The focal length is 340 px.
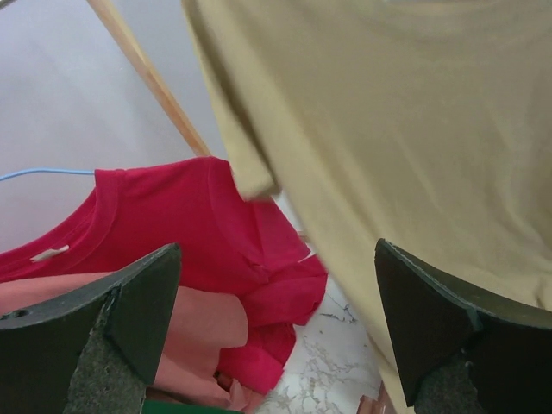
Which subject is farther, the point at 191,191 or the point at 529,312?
the point at 191,191

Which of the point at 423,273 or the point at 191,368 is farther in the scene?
the point at 191,368

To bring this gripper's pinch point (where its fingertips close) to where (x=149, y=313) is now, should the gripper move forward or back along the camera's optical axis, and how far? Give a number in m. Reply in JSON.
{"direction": "back", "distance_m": 0.037}

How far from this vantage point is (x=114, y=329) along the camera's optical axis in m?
0.089

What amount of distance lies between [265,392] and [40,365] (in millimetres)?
526

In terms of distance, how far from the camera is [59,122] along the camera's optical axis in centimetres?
55.5

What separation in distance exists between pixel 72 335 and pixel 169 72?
2.466 feet

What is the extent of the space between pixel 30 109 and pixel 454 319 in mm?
643

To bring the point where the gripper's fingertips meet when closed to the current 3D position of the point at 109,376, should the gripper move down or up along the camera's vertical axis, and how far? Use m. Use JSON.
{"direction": "down", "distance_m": 0.025}

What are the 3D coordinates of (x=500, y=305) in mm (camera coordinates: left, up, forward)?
(-52, -23, 80)

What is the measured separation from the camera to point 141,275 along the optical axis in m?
0.107

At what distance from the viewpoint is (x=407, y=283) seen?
0.111 metres

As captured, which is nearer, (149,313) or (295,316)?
(149,313)

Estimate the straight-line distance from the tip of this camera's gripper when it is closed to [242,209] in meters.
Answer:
0.274

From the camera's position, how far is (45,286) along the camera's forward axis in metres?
0.250

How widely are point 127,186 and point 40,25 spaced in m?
0.376

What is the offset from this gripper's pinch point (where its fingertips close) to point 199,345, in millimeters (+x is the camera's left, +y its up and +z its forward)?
(86, -130, 214)

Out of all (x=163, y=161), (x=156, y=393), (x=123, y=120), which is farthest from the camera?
(x=163, y=161)

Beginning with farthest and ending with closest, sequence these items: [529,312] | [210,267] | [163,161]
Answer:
[163,161] → [210,267] → [529,312]

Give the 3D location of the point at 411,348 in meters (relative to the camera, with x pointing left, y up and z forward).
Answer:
(-0.042, -0.045, 0.107)

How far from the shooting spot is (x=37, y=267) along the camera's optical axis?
14.69 inches

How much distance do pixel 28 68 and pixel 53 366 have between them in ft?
2.018

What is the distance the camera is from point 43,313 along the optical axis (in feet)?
0.245

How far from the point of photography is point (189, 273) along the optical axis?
0.484 metres

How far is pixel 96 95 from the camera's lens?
60.0 centimetres

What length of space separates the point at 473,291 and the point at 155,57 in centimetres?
75.4

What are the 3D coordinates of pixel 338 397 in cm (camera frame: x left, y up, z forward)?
(-8.7, -28.6, 50.8)
